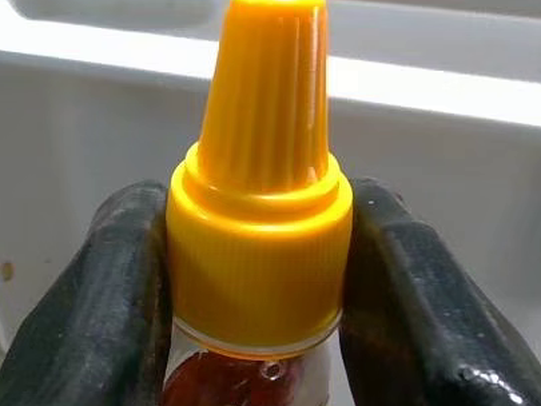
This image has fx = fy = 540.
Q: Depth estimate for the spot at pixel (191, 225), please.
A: 7.4 cm from the camera.
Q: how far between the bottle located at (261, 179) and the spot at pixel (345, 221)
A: Looks like 1.5 cm.
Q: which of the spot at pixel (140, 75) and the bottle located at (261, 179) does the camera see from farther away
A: The spot at pixel (140, 75), it's more distant.
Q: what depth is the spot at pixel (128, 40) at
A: About 23.6 cm.
